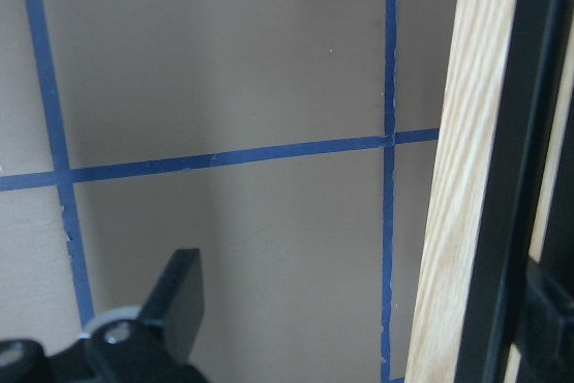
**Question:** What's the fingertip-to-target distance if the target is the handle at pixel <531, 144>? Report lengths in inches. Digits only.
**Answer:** 3

